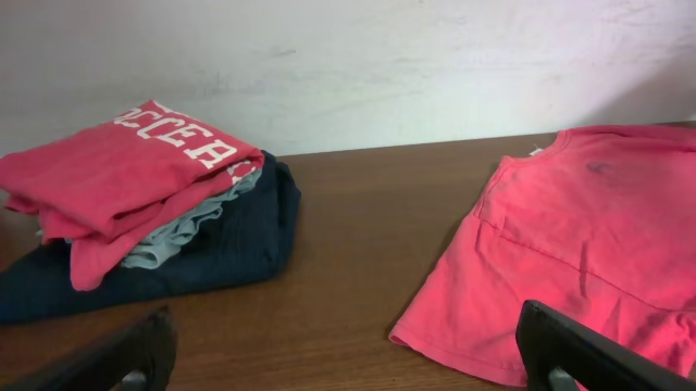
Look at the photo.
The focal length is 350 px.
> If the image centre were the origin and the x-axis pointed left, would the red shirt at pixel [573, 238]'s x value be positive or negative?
negative
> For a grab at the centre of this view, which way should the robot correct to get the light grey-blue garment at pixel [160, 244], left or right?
left
